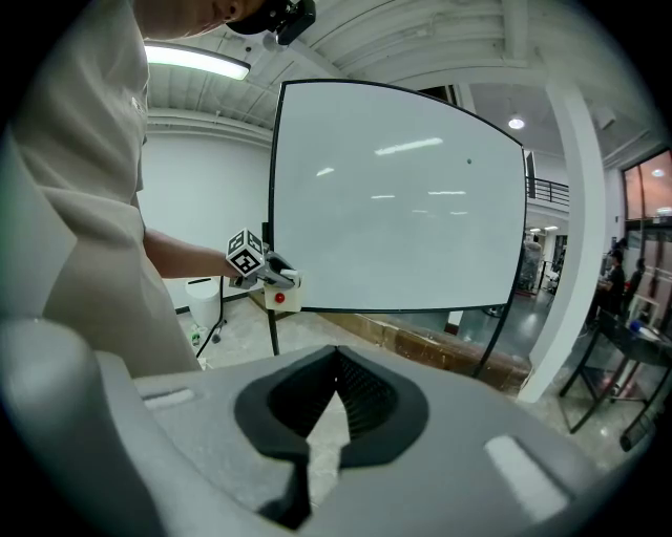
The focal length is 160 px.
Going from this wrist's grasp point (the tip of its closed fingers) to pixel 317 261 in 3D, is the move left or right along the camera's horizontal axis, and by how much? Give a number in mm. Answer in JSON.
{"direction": "left", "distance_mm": 60}

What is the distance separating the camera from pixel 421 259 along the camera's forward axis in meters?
0.55

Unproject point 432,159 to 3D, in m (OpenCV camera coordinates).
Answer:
(0.344, -0.390, 0.455)

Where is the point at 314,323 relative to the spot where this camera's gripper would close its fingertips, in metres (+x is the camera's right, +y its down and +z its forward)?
(-0.276, 0.652, 1.800)

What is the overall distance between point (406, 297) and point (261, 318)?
6.257ft

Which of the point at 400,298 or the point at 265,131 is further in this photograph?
the point at 265,131

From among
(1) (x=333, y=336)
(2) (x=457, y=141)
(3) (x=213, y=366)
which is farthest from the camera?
(1) (x=333, y=336)

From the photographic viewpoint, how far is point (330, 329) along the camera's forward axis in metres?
1.80

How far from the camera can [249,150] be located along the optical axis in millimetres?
1970

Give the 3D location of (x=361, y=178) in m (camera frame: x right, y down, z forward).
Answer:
(0.081, -0.292, 0.476)

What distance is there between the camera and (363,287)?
568 millimetres

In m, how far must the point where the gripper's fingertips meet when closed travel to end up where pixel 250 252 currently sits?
0.29

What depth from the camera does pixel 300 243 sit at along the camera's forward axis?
52.7 cm

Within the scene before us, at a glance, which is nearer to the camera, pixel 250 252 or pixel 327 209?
pixel 250 252

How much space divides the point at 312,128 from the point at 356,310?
0.68 m

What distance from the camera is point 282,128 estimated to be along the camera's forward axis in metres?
0.42

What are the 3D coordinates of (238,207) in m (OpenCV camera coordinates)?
(-1.497, -0.923, 2.100)

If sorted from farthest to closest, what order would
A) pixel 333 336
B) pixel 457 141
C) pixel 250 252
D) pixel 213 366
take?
pixel 333 336, pixel 213 366, pixel 457 141, pixel 250 252

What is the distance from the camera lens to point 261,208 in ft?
7.83

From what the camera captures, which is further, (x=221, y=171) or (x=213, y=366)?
(x=221, y=171)

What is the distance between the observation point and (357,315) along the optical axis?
1.65 m

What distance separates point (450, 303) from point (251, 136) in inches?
119.08

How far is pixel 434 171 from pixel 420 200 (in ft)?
0.42

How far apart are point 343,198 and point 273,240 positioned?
0.28 metres

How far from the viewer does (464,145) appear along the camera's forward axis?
0.43 metres

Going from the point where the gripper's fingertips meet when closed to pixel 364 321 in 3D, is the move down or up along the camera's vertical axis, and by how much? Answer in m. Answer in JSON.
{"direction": "down", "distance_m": 0.514}

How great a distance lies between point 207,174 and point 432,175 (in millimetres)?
2616
